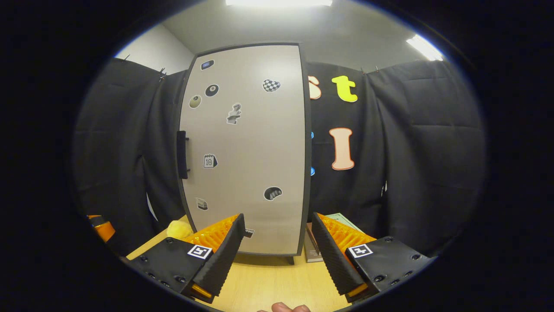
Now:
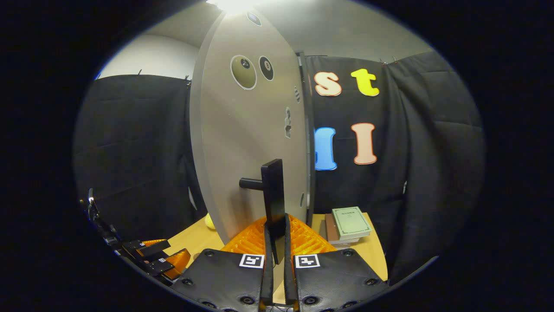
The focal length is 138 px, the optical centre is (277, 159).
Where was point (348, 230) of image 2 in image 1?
hidden
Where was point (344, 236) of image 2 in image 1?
hidden
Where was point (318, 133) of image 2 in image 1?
hidden
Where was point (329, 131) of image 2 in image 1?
hidden
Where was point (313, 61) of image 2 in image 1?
hidden
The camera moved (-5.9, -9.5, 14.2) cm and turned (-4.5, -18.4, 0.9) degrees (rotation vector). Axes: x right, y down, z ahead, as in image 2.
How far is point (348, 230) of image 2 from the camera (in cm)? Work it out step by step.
Same point in image 1: hidden, so can't triangulate
Estimated depth ≈ 52.2 cm
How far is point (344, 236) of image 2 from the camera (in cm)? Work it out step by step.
Same point in image 1: hidden, so can't triangulate
Estimated depth ≈ 49.6 cm
